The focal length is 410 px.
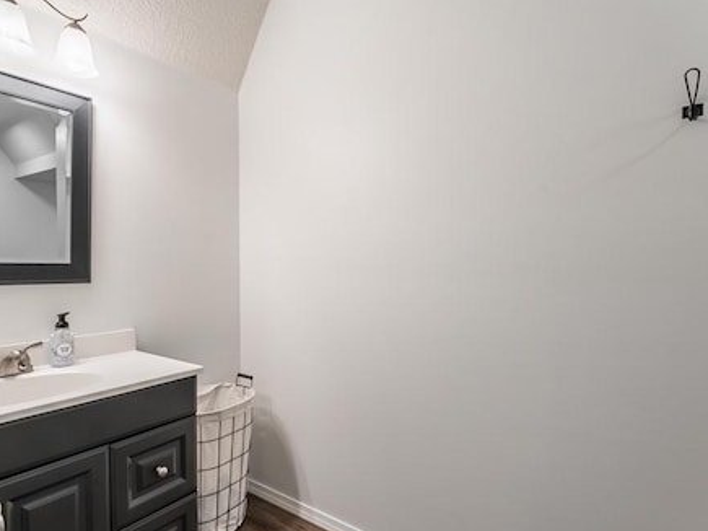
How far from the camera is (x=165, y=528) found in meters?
1.34

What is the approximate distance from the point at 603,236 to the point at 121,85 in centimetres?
190

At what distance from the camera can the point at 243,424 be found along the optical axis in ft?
6.02

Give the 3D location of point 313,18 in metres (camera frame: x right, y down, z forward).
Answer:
(-0.20, -1.13, 1.90)

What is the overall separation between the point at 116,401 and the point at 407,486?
3.81 ft

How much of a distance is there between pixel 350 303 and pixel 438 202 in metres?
0.56

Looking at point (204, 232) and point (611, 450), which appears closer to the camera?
point (611, 450)

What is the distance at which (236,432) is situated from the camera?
1799mm

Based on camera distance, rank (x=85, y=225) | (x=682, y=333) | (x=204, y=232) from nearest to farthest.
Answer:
(x=682, y=333) → (x=85, y=225) → (x=204, y=232)

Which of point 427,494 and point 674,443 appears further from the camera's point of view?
point 427,494

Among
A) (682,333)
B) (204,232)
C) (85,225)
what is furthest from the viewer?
(204,232)

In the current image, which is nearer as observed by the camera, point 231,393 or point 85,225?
point 85,225

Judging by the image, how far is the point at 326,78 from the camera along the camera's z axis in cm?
187

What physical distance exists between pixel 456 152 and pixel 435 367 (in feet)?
2.64

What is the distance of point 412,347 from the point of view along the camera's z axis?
1.67 meters

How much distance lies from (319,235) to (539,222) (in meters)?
0.89

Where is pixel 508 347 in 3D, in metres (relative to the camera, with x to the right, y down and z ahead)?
(0.51, 0.28, 1.48)

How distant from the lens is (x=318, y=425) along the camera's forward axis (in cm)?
192

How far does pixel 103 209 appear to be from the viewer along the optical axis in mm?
1607

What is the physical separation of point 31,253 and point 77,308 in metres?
0.27

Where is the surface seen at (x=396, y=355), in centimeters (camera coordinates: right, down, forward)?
(16, 37, 171)

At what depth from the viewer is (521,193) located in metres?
1.46

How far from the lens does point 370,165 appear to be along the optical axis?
5.75 feet
